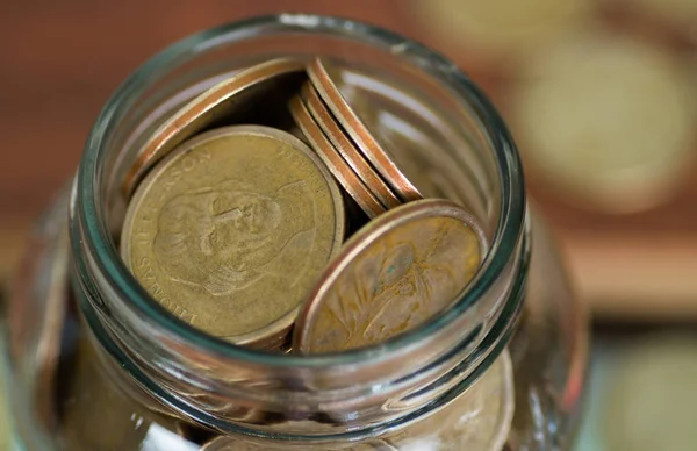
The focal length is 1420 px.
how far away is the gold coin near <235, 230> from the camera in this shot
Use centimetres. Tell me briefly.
About 16.7 centimeters from the camera.

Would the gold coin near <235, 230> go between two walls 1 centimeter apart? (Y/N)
N

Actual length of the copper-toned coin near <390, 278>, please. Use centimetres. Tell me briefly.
Probably 2.5 centimeters.

